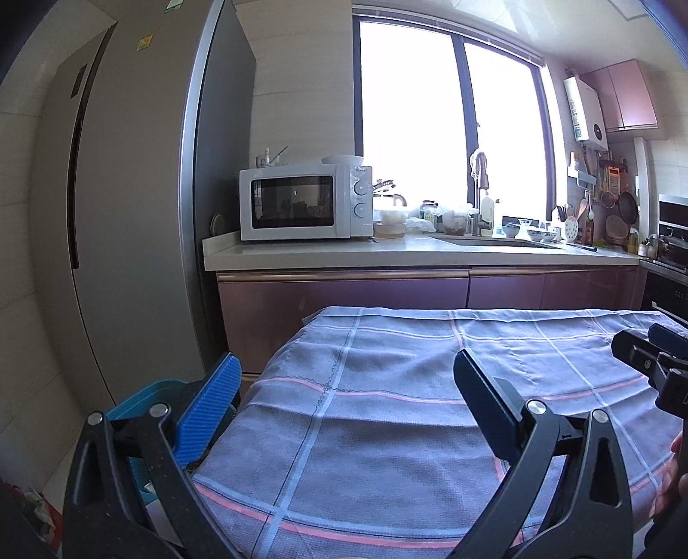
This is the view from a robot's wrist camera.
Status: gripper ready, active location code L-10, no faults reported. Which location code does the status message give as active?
L-10
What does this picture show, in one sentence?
A wide-angle view of a bright kitchen, with gripper jaws in front of a table covered in blue checked cloth, and a fridge, a microwave and a window behind.
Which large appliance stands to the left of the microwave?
The grey fridge
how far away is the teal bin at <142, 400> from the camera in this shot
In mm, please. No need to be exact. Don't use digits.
Two hundred seventy-nine millimetres.
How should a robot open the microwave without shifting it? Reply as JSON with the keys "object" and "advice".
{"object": "microwave", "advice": "Steady the body and open the door gently, without pushing the appliance along the surface."}
